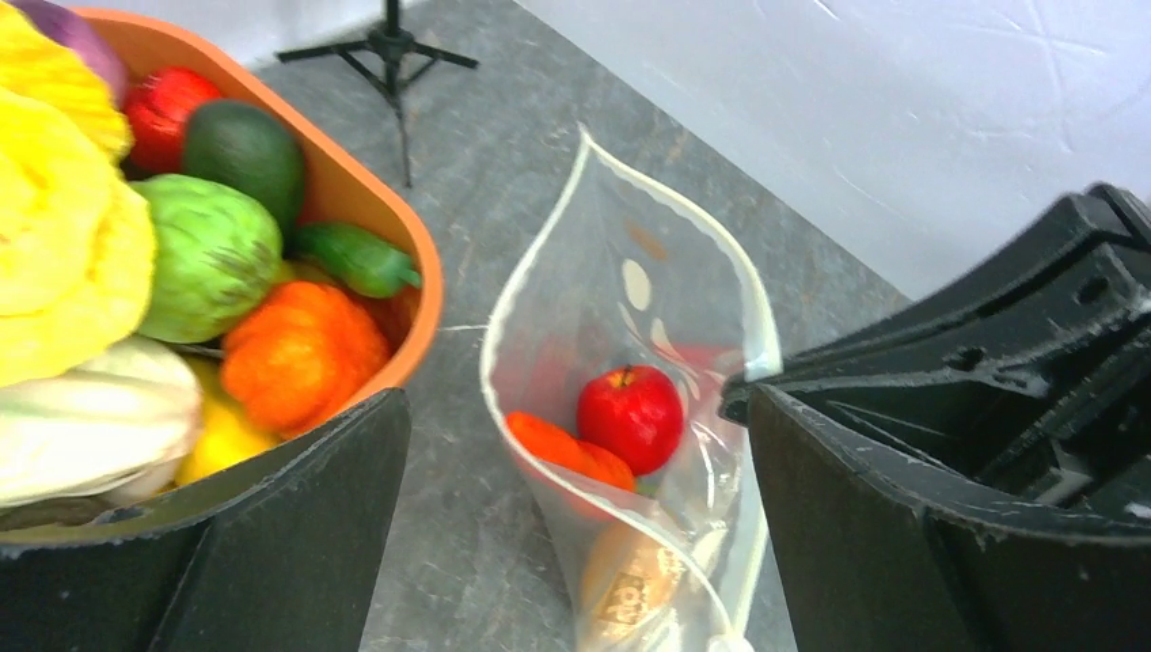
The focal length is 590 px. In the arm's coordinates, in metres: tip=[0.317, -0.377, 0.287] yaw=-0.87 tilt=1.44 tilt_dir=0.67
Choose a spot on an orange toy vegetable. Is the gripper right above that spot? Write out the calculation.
Orange toy vegetable: pixel (306, 347)
Spot straight below the gripper: (470, 575)
Gap right in the image: about -0.097 m
Gap up in the image: about 0.071 m
Image right, in the arm's axes = (cos(yaw), sin(yaw)) = (cos(-0.87), sin(-0.87)) = (0.645, -0.764)
Image up, in the arm's axes = (-sin(yaw), cos(yaw)) = (0.764, 0.645)
Move = gap right * image right + gap up * image up = -0.097 * (0.645, -0.764) + 0.071 * (0.764, 0.645) = (-0.008, 0.120) m
New position = tip + move = (0.317, -0.377) + (-0.008, 0.120) = (0.309, -0.257) m
Distance to move = sqrt((-0.008)^2 + 0.120^2) = 0.120 m
Lined up (within 0.02 m)? 0.120 >= 0.02, so no
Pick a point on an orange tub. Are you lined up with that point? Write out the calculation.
Orange tub: pixel (349, 196)
Spot straight below the gripper: (470, 575)
Gap right in the image: about -0.095 m
Gap up in the image: about 0.161 m
Image right, in the arm's axes = (cos(yaw), sin(yaw)) = (cos(-0.87), sin(-0.87)) = (0.645, -0.764)
Image up, in the arm's axes = (-sin(yaw), cos(yaw)) = (0.764, 0.645)
Move = gap right * image right + gap up * image up = -0.095 * (0.645, -0.764) + 0.161 * (0.764, 0.645) = (0.062, 0.176) m
New position = tip + move = (0.317, -0.377) + (0.062, 0.176) = (0.379, -0.201) m
Distance to move = sqrt(0.062^2 + 0.176^2) = 0.187 m
Lined up (within 0.02 m)? 0.187 >= 0.02, so no
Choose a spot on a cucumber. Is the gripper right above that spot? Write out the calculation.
Cucumber: pixel (341, 247)
Spot straight below the gripper: (470, 575)
Gap right in the image: about -0.093 m
Gap up in the image: about 0.131 m
Image right, in the arm's axes = (cos(yaw), sin(yaw)) = (cos(-0.87), sin(-0.87)) = (0.645, -0.764)
Image up, in the arm's axes = (-sin(yaw), cos(yaw)) = (0.764, 0.645)
Move = gap right * image right + gap up * image up = -0.093 * (0.645, -0.764) + 0.131 * (0.764, 0.645) = (0.040, 0.156) m
New position = tip + move = (0.317, -0.377) + (0.040, 0.156) = (0.357, -0.221) m
Distance to move = sqrt(0.040^2 + 0.156^2) = 0.161 m
Lined up (within 0.02 m)? 0.161 >= 0.02, so no
